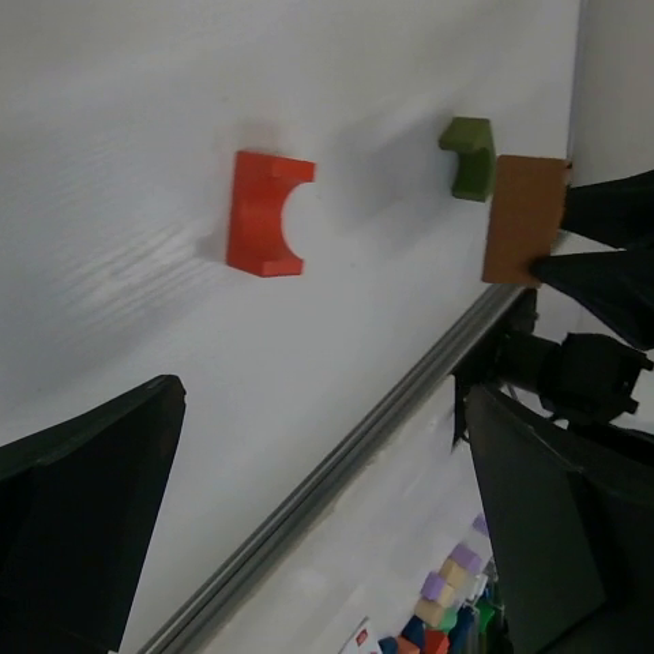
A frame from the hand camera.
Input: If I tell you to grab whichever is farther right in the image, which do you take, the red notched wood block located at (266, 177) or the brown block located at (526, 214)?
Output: The brown block
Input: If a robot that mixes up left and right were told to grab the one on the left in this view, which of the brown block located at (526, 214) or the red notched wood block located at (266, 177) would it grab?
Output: The brown block
